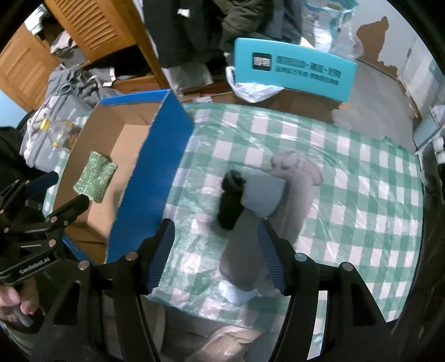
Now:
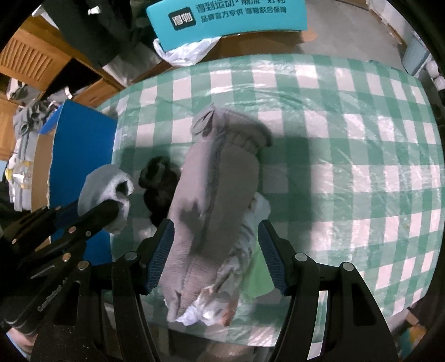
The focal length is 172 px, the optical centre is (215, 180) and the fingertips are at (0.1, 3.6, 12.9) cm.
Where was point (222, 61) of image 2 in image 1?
[294, 116]
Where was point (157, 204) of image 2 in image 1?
[232, 206]
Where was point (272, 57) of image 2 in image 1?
[326, 126]
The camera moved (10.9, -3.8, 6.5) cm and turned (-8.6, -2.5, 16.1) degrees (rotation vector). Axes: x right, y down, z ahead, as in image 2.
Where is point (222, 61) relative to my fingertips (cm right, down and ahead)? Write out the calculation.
Match in image 1: (294, 116)
Lens distortion: too large to triangulate
Depth ≈ 20.4 cm
Right of the camera ≈ 1.0 cm
Down from the camera ≈ -17.0 cm
From the fingertips = (right, down, depth) − fingertips = (1.0, -17.0, 20.4) − (0.1, 3.6, 12.9) = (0.9, -20.6, 7.5) cm
Between the fingers? no
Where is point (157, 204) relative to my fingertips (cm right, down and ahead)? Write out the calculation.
Match in image 1: (232, 206)
Lens distortion: small
With the camera's turn undone = (232, 206) rotated by (8.6, 2.5, -16.1) degrees = (242, 174)
Parallax in x = 242 − 157 = 85 px
Pixels from centre = 242 − 215 = 27 px
Depth = (focal length × move right − pixels from centre × move ahead) ÷ parallax = (172 × 10.9 − 27 × 6.5) ÷ 85 = (1874.8 − 175.5) ÷ 85 = 1699.3 ÷ 85 = 20.0 cm
Right of the camera ≈ -7.0 cm
Down from the camera ≈ 3.0 cm
From the fingertips = (right, down, depth) − fingertips = (-7.0, 3.0, 20.0) − (0.1, 3.6, 12.9) = (-7.1, -0.6, 7.1) cm
Between the fingers? no
